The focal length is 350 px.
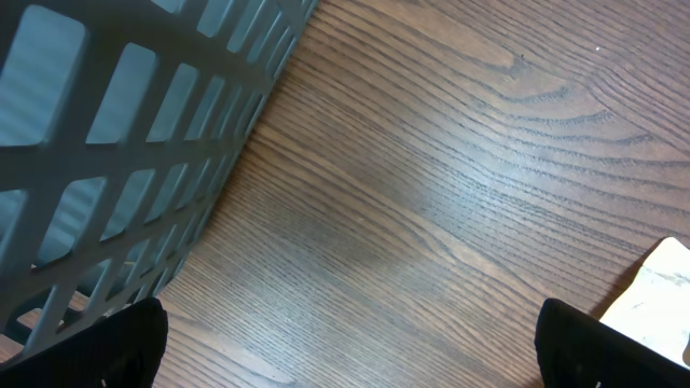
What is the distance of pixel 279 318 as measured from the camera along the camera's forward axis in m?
0.270

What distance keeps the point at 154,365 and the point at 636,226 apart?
285 mm

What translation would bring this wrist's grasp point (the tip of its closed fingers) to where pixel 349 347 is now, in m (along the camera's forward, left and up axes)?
(0.172, -0.004, -0.083)

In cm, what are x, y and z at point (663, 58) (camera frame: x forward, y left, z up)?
(21.8, -20.0, 8.6)

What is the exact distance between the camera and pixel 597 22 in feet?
0.720

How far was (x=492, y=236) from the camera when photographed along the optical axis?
0.801 feet

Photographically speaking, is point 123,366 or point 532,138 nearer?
point 123,366

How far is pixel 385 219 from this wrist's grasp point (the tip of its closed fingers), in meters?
0.159

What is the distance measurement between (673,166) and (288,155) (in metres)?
0.256

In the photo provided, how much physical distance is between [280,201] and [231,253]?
0.058 metres

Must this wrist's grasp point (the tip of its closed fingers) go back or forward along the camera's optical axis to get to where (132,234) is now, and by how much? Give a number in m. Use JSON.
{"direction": "forward", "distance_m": 0.031}

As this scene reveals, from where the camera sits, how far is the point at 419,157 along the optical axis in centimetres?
24.2

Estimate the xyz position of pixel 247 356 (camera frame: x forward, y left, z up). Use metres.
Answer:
(0.278, 0.079, -0.128)

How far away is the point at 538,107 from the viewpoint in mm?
230

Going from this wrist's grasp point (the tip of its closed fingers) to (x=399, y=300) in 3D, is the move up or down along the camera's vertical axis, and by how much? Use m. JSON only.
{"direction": "down", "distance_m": 0.044}

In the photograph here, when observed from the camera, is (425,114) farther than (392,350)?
No

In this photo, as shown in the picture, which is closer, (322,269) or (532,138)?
(532,138)

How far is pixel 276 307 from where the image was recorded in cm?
26.9

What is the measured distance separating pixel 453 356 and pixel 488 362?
0.086 feet

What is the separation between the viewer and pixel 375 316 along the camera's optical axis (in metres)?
0.261

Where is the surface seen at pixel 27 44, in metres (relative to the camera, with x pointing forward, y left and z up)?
(0.248, 0.228, 0.108)

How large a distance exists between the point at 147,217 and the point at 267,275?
0.473ft

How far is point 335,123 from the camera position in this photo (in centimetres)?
24.5

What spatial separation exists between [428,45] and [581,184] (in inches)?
5.47

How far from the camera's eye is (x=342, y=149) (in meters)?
0.247
